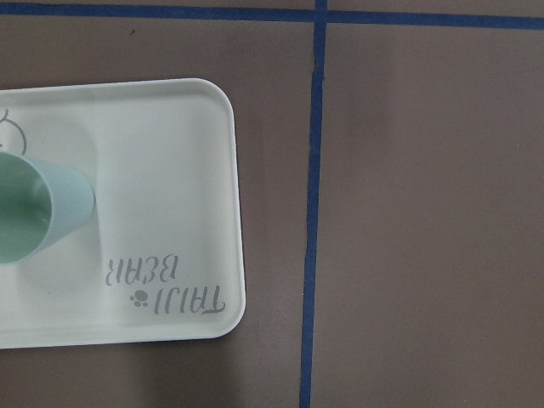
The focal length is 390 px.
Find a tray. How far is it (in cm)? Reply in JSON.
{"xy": [162, 170], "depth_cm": 34.0}
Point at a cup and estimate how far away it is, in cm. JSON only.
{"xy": [34, 218], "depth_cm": 33.7}
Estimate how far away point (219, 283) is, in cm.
34.8
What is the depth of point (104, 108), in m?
0.336
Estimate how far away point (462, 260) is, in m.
0.350
